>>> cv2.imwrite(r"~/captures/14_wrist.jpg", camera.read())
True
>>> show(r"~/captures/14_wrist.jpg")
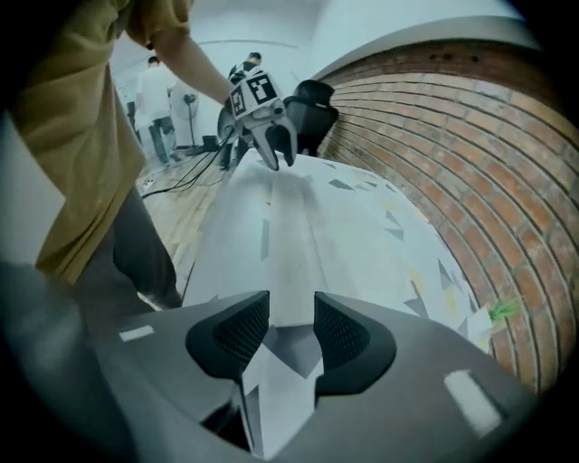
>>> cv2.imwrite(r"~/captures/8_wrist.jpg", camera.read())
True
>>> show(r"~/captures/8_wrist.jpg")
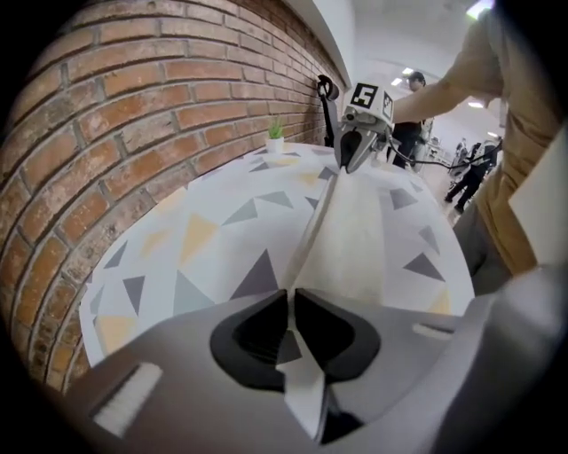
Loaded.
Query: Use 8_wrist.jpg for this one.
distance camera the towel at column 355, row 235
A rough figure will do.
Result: 6 in
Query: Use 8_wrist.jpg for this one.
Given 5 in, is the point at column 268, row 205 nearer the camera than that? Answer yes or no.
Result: no
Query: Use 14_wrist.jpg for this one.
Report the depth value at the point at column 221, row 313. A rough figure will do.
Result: 3 in
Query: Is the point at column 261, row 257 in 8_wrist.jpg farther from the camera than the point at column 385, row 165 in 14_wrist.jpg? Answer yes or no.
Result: no
